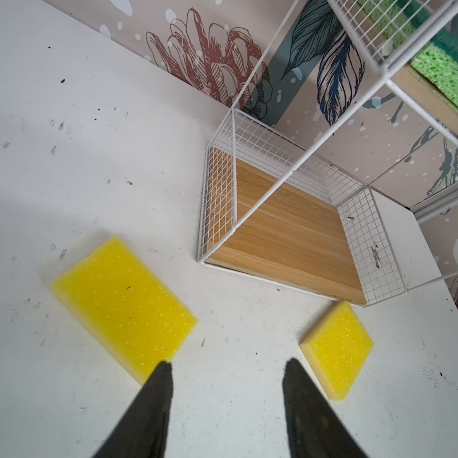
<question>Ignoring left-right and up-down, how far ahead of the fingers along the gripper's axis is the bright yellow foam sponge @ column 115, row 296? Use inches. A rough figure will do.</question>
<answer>5 inches.</answer>
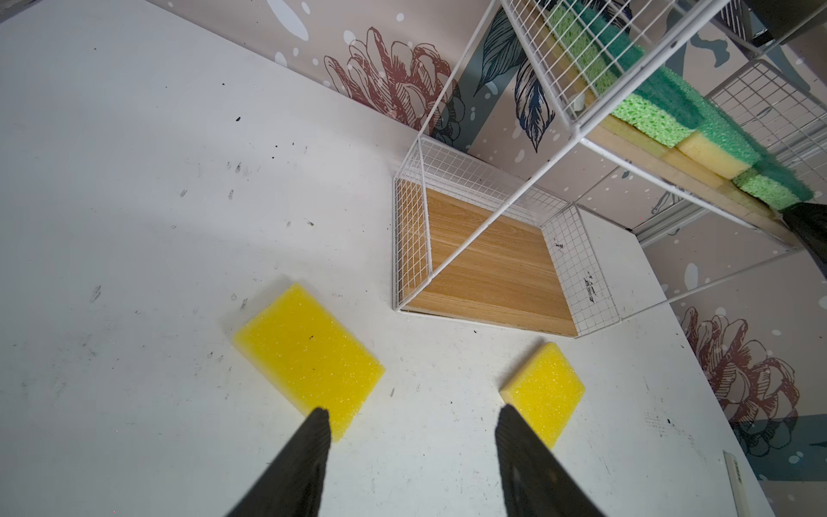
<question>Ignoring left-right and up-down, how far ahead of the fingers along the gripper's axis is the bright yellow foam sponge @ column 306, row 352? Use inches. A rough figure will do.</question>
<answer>5 inches.</answer>
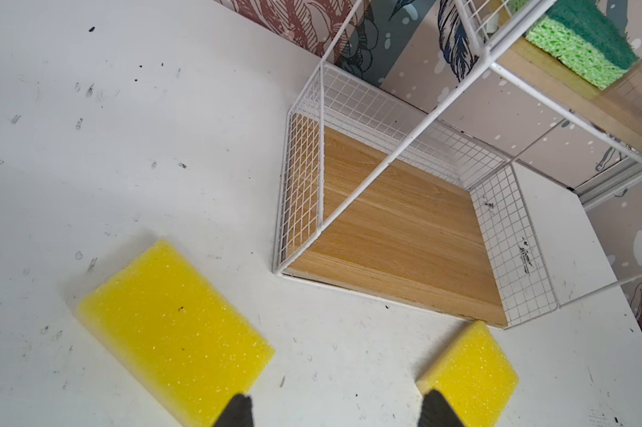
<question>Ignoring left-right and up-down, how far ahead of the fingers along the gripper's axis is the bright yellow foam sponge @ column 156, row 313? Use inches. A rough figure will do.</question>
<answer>5 inches.</answer>
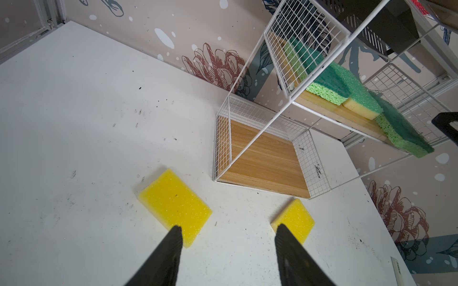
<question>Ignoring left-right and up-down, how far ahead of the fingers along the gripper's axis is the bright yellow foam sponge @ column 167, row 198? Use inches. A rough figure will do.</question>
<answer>6 inches.</answer>
